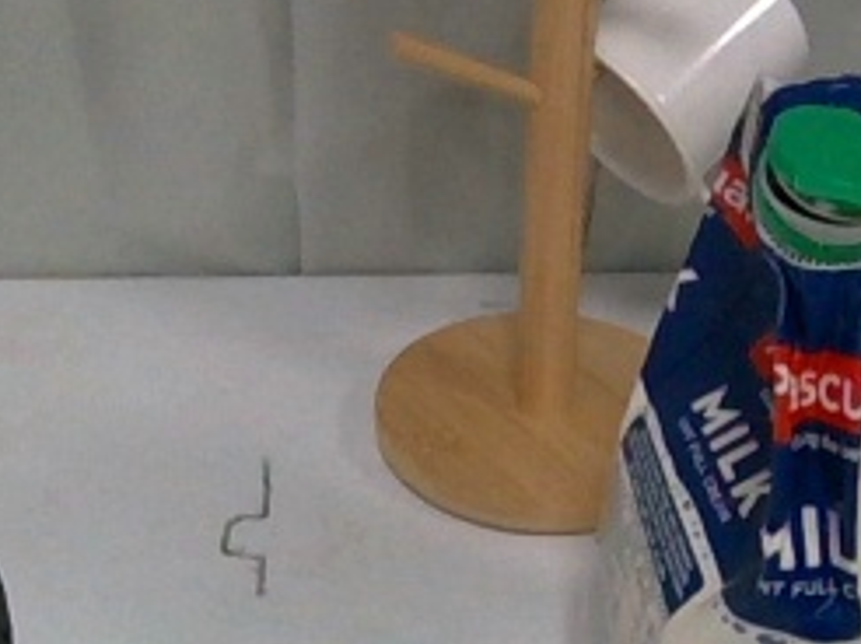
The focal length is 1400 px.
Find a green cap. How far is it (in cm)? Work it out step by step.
Position in the image: (838, 176)
Endpoints: (817, 259), (853, 113)
Apparent size = sqrt((853 - 817)^2 + (259 - 113)^2) = 150 px
Physical size ≈ 3.0 cm
Depth = focal length * physical size / apparent size = 1400 * 3.0 / 150 = 28.0 cm
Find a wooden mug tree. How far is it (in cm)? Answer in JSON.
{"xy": [505, 404], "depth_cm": 51.5}
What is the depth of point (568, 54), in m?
0.434
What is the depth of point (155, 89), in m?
0.547
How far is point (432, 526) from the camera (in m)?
0.481
